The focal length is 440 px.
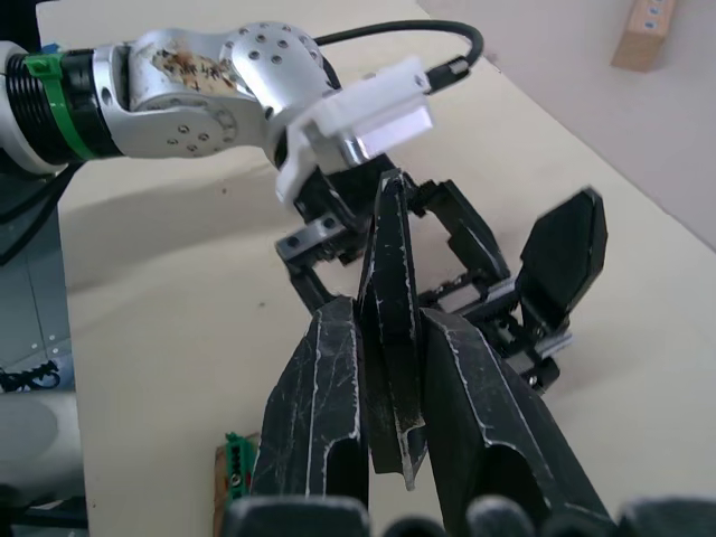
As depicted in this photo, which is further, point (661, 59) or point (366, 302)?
point (661, 59)

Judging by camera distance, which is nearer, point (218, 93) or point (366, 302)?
point (366, 302)

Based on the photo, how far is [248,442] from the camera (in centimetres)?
21.4

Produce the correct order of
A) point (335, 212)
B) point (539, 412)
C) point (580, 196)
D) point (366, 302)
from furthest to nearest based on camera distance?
1. point (335, 212)
2. point (580, 196)
3. point (366, 302)
4. point (539, 412)

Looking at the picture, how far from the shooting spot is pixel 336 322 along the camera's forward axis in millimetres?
81

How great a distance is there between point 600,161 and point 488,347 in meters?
0.303

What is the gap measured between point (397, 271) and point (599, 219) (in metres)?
0.084

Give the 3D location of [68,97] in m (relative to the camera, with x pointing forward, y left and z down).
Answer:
(0.217, 0.146, -0.082)

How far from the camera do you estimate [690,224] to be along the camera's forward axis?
11.34 inches

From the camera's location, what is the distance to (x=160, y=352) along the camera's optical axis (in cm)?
25.5

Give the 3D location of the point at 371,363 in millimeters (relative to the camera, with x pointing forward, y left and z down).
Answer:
(87, -2, 20)

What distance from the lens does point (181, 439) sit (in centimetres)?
22.6

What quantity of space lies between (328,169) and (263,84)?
77mm

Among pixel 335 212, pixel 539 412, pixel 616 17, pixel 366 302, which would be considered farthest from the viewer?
pixel 616 17

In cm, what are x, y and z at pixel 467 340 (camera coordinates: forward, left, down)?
(7.8, -1.8, 1.3)

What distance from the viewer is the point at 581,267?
0.473 feet

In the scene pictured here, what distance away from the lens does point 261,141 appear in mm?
247

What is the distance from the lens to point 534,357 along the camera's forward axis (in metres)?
0.173

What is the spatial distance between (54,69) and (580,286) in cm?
25.4

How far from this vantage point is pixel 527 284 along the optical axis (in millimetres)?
175

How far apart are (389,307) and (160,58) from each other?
207 millimetres

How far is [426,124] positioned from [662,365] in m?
0.188
